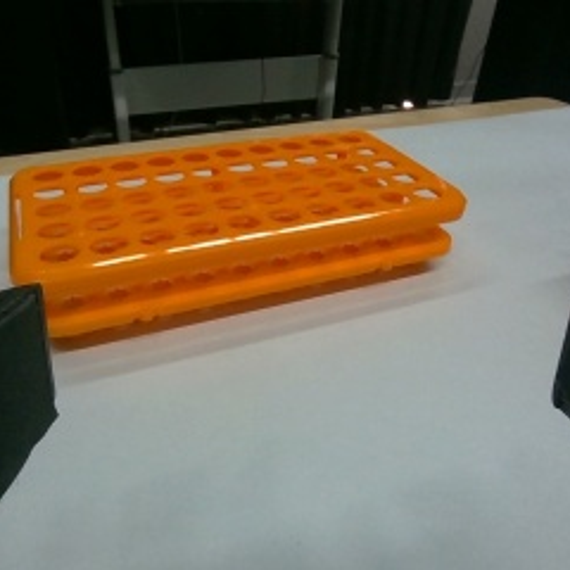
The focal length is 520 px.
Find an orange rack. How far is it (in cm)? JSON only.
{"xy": [155, 233], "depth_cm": 26.0}
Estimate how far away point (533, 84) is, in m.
1.448
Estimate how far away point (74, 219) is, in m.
0.265
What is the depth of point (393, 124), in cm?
60.4
